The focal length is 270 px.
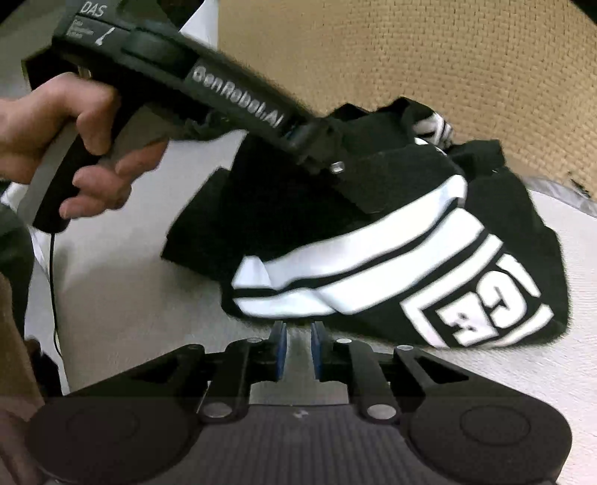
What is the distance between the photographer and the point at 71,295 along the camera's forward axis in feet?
0.870

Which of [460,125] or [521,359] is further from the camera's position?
[460,125]

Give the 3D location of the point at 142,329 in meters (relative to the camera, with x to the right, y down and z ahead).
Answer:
(-0.136, 0.061, 0.220)

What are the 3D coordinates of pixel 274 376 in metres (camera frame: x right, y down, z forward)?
(-0.007, 0.039, 0.089)

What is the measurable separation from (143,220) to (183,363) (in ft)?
1.151

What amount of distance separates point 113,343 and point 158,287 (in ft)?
0.244

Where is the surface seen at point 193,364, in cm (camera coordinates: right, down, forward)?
(-3.0, 3.0, 7.5)

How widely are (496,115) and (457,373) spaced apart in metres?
0.432

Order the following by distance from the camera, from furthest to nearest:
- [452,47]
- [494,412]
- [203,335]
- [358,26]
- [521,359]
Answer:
[358,26] → [452,47] → [203,335] → [521,359] → [494,412]

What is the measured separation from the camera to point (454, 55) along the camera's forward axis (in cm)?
29.7

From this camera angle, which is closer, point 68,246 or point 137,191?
point 68,246

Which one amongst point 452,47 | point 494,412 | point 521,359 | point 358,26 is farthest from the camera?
point 358,26

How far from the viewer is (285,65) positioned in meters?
0.531

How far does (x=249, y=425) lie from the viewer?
1.98 inches

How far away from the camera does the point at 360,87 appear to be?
0.447 m

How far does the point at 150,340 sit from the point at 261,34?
69.8 centimetres

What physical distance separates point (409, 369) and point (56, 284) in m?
0.424

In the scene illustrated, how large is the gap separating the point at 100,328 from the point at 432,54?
0.587 m

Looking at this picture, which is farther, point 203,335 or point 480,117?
point 480,117

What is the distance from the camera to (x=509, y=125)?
11.52 inches

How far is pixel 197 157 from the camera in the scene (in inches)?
19.98

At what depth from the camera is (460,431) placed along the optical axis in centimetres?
4.3

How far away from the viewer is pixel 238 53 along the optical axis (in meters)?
0.599
